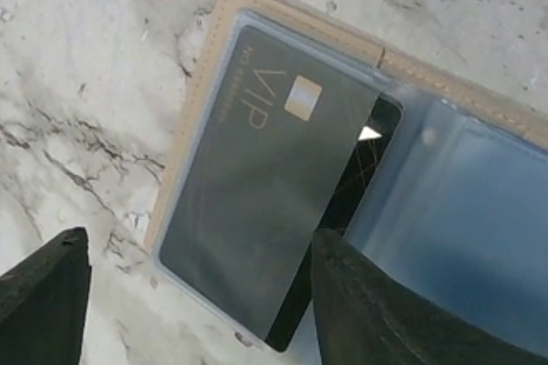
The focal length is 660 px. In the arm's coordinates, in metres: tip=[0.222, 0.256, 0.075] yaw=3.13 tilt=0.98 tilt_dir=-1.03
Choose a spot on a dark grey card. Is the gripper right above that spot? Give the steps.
Dark grey card: pixel (290, 112)
Spot straight below the gripper: (309, 213)
Offset right in the picture ≈ -0.005 m
Offset up in the picture ≈ 0.029 m
Picture right, in the arm's axes = (cos(yaw), sin(yaw)) = (cos(3.13), sin(3.13)) = (-1.000, 0.012)
Picture up, in the arm's axes = (-sin(yaw), cos(yaw)) = (-0.012, -1.000)
Move = offset right * picture right + offset up * picture up = -0.005 * (-1.000, 0.012) + 0.029 * (-0.012, -1.000) = (0.005, -0.029) m
Goal = tip + move = (0.222, 0.256) + (0.005, -0.029) = (0.227, 0.227) m
Distance to move = sqrt(0.005^2 + (-0.029)^2) = 0.029 m
Lined up (within 0.02 m)? 0.029 >= 0.02, so no
